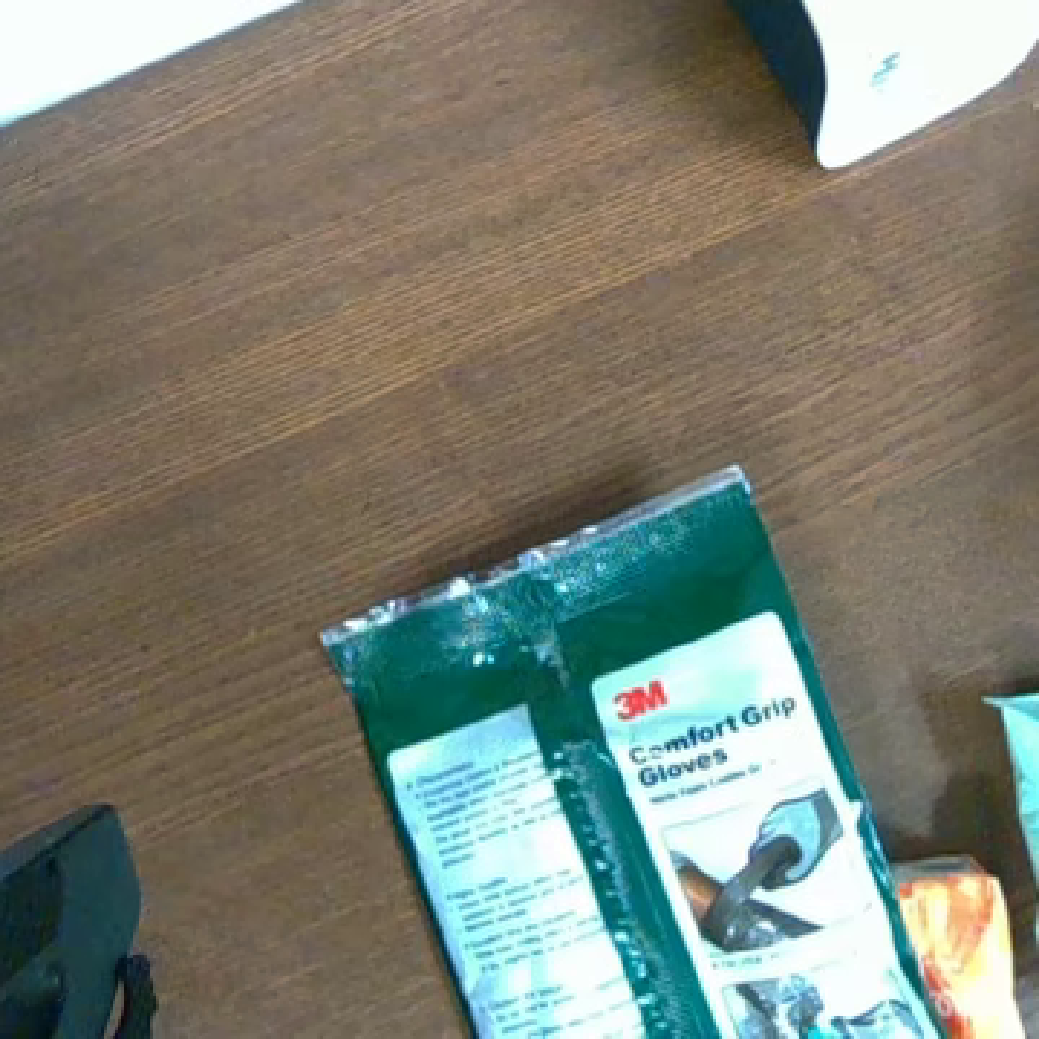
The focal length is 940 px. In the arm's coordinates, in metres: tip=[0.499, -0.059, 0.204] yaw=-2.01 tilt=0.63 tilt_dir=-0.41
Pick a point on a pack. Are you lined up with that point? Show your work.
Pack: pixel (630, 780)
Spot straight below the gripper: (610, 743)
Error right in the picture: about 0.006 m
Error up in the picture: about -0.010 m
Picture right, in the arm's axes = (cos(yaw), sin(yaw)) = (cos(-2.01), sin(-2.01)) = (-0.425, -0.905)
Picture up, in the arm's axes = (-sin(yaw), cos(yaw)) = (0.905, -0.425)
Move = error right * picture right + error up * picture up = 0.006 * (-0.425, -0.905) + (-0.010) * (0.905, -0.425) = (-0.012, -0.001) m
Target = tip + move = (0.499, -0.059) + (-0.012, -0.001) = (0.487, -0.060) m
Length of the move = sqrt((-0.012)^2 + (-0.001)^2) = 0.012 m
Lined up (within 0.02 m)? 0.012 < 0.02, so yes
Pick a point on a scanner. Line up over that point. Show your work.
Scanner: pixel (890, 59)
Spot straight below the gripper: (610, 743)
Error right in the picture: about 0.083 m
Error up in the picture: about 0.204 m
Picture right, in the arm's axes = (cos(yaw), sin(yaw)) = (cos(-2.01), sin(-2.01)) = (-0.425, -0.905)
Picture up, in the arm's axes = (-sin(yaw), cos(yaw)) = (0.905, -0.425)
Move = error right * picture right + error up * picture up = 0.083 * (-0.425, -0.905) + 0.204 * (0.905, -0.425) = (0.149, -0.162) m
Target = tip + move = (0.499, -0.059) + (0.149, -0.162) = (0.648, -0.221) m
Length of the move = sqrt(0.149^2 + (-0.162)^2) = 0.220 m
Lined up before moving (within 0.02 m)? 0.220 >= 0.02, so no
